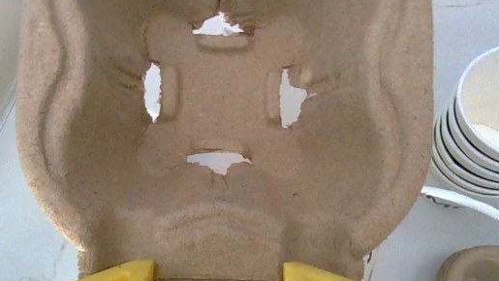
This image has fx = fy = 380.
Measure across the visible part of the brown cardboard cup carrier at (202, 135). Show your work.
Physical span ≈ 9.1 cm
Edge pixels: (18, 135), (430, 135)
Apparent span = 430 - 18 = 412 px
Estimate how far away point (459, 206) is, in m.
0.39
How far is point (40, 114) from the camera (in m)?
0.08
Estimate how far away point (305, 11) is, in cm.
10.6
